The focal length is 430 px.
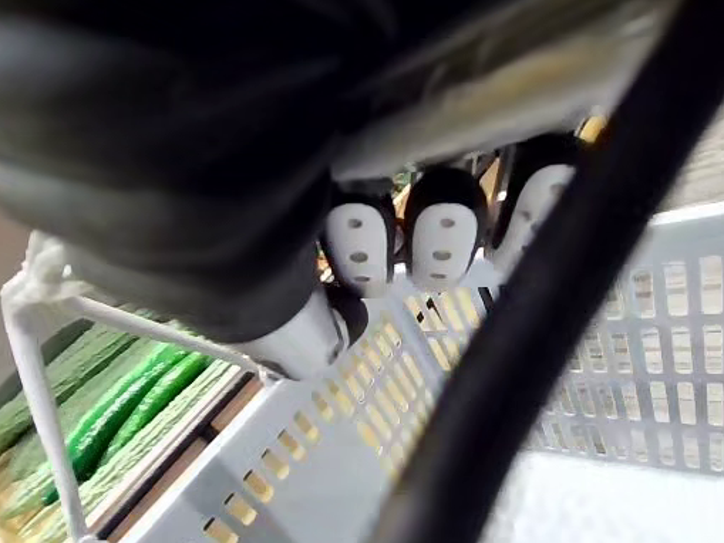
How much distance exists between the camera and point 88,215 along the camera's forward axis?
6.2cm

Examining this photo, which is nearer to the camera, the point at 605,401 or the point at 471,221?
the point at 471,221

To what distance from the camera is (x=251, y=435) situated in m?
0.235

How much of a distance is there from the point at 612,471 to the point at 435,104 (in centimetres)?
32.4

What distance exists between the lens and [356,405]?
0.292m

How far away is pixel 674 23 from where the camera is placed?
0.154ft

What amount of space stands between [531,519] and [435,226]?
0.951 feet

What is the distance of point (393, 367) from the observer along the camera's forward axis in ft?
1.046

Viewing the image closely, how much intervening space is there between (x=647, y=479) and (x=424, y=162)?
1.032ft

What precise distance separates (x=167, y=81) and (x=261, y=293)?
4.0 centimetres

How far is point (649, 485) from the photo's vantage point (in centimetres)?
27.1

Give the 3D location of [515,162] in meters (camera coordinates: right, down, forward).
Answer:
(0.029, -0.021, 0.084)

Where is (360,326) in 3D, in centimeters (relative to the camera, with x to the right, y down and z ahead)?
(0.0, 1.6, 12.3)

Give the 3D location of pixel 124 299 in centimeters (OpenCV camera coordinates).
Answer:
(-4.3, 0.5, 7.9)

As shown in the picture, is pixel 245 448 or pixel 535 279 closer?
pixel 535 279

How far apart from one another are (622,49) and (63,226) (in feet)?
0.258

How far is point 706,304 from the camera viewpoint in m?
0.208

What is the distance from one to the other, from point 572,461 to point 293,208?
1.070 ft

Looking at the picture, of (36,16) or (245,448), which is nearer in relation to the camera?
(36,16)

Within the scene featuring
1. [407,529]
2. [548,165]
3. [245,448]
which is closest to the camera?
[407,529]

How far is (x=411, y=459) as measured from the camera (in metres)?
0.045

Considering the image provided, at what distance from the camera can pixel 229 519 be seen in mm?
216

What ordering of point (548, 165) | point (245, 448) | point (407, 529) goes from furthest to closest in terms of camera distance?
point (245, 448) > point (548, 165) > point (407, 529)
